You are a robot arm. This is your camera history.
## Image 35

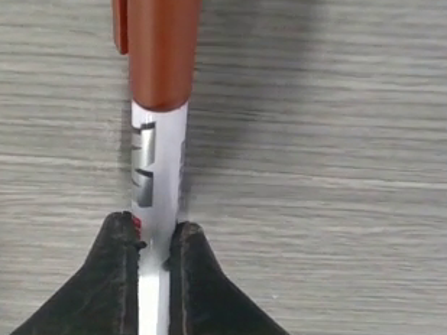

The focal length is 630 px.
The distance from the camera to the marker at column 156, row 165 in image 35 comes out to 12 cm.
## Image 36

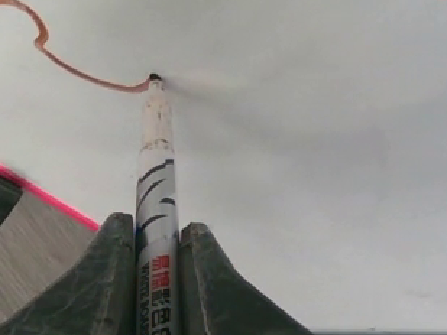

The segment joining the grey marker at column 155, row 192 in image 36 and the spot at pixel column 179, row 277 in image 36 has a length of 3 cm.
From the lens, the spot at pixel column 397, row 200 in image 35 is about 16 cm away.
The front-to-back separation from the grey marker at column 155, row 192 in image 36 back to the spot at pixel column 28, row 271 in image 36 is 16 cm.
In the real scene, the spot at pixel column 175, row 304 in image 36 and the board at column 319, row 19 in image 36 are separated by 7 cm, point to point.
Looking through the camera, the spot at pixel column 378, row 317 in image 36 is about 26 cm away.
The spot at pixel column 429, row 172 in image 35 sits 15 cm from the camera.
